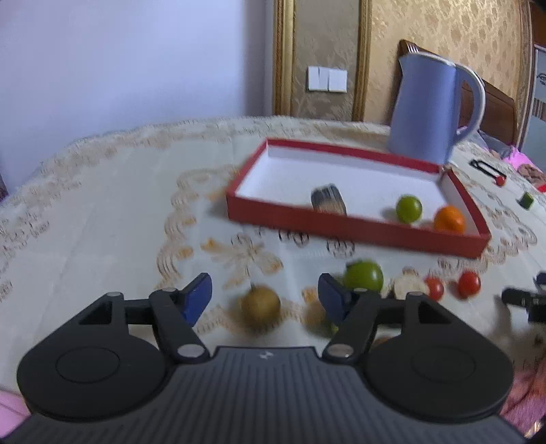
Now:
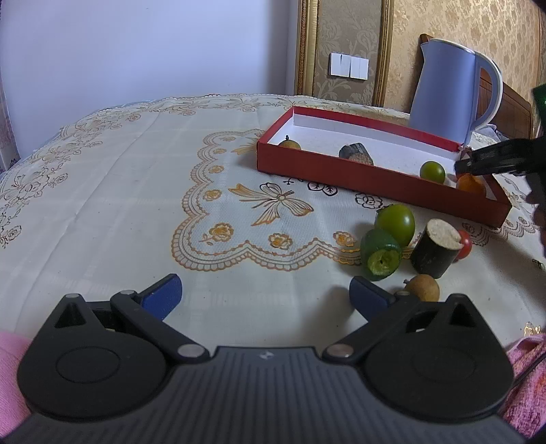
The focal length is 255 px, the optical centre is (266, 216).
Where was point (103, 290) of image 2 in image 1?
hidden
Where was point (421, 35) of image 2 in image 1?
[401, 41]
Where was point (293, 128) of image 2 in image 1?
[268, 162]
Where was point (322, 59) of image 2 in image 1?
[299, 74]
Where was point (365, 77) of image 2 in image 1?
[344, 89]
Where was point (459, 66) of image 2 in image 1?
[439, 81]
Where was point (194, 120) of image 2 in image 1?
[168, 156]
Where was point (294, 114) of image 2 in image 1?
[268, 147]
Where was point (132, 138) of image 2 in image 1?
[109, 179]
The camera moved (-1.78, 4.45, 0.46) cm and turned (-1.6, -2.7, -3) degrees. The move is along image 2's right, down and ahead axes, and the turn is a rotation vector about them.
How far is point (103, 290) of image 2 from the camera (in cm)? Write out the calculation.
Same point in image 1: hidden, so can't triangulate
Depth ≈ 14.1 cm
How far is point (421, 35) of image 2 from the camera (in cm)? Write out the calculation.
Same point in image 1: (401, 41)
Lens distortion: too large to triangulate
Depth ≈ 79.5 cm
